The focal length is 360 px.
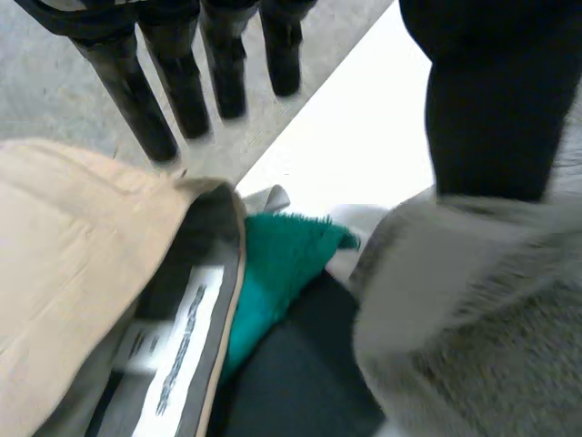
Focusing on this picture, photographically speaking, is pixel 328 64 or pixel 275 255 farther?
pixel 328 64

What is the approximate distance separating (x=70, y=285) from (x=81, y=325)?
0.071 feet

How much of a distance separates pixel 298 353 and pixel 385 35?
0.472 metres

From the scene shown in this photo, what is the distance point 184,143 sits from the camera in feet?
1.621

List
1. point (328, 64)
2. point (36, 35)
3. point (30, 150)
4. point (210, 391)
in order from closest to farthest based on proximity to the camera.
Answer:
point (210, 391), point (30, 150), point (36, 35), point (328, 64)

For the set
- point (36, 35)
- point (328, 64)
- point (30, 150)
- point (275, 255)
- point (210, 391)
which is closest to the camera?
point (210, 391)

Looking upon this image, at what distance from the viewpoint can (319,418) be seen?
0.125 m

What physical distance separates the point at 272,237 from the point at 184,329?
0.176 ft

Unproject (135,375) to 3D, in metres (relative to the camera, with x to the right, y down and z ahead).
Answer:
(-0.060, 0.059, 0.136)

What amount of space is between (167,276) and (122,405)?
0.056m

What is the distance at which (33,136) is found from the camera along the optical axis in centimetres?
42.7

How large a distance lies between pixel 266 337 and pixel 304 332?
1.5 cm

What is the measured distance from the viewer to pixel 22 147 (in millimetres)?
202

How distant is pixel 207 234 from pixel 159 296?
0.035 meters

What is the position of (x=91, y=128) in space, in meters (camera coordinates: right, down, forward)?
(-0.253, -0.117, 0.448)

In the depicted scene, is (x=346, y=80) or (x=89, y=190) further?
(x=346, y=80)

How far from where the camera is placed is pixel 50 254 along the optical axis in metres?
0.153

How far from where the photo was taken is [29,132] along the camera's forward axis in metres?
0.425

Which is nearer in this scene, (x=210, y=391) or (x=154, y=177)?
(x=210, y=391)

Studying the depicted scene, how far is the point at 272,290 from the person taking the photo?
149 millimetres

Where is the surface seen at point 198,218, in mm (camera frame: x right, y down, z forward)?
(-45, -1, 171)

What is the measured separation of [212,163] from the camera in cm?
51.4

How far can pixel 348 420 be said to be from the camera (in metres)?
0.125
